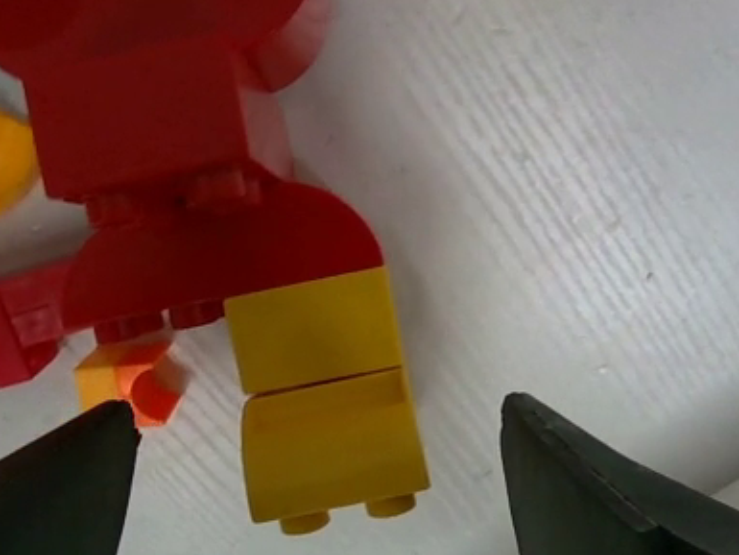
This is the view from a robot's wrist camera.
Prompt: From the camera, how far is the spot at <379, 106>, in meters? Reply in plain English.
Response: The distance from the camera to the spot at <379, 106> is 0.172 meters.

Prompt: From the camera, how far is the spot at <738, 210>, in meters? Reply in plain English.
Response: The distance from the camera to the spot at <738, 210> is 0.180 meters.

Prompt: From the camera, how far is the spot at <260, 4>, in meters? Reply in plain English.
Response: The distance from the camera to the spot at <260, 4> is 0.125 meters.

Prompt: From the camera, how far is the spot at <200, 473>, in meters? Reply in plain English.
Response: The distance from the camera to the spot at <200, 473> is 0.193 meters.

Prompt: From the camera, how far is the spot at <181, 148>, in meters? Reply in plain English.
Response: The distance from the camera to the spot at <181, 148> is 0.112 meters.

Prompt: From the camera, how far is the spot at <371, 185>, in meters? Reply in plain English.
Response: The distance from the camera to the spot at <371, 185> is 0.177 meters.

